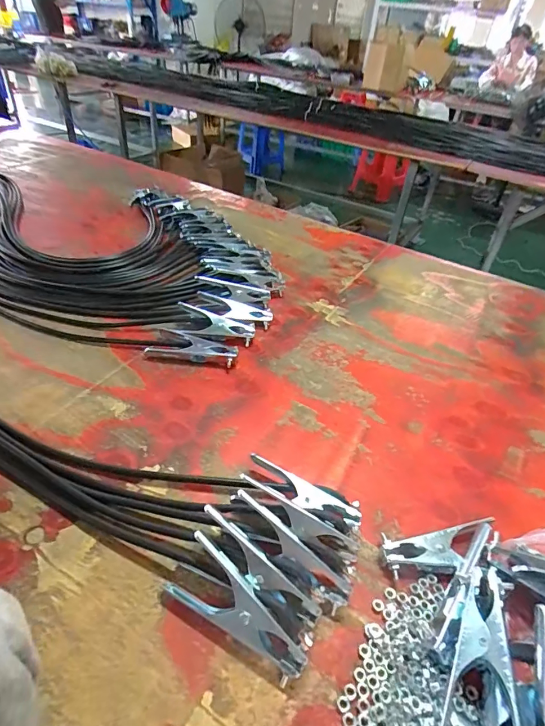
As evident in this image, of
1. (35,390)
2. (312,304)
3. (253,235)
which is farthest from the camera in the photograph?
(253,235)

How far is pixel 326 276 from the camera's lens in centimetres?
90.9

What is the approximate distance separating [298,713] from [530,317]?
2.672 feet

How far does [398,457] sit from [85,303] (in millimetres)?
577

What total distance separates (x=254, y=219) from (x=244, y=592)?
99.5 cm

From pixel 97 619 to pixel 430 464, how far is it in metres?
0.400

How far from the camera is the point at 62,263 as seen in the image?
2.721 ft

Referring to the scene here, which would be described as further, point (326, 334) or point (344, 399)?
point (326, 334)

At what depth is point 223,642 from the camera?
1.169 feet

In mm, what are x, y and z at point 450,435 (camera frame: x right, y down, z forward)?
(244, 99, 568)

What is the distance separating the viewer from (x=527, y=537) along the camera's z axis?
424 mm

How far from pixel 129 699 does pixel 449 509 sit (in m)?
0.363

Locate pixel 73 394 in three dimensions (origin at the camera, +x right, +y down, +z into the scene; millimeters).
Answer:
(-271, 43, 565)

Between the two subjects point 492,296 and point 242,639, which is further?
point 492,296

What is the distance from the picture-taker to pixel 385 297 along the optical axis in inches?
33.68

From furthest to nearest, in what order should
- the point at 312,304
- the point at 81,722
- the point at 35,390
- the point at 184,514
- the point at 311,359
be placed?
the point at 312,304 > the point at 311,359 > the point at 35,390 > the point at 184,514 > the point at 81,722

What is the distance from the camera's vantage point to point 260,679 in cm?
33.9

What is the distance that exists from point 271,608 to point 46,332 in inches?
21.39

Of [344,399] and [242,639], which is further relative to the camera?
[344,399]

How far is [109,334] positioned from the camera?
67.4cm

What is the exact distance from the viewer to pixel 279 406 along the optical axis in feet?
1.922

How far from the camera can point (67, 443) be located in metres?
0.504

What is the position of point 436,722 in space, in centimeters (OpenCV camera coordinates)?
(12.5, 27.3, 31.5)
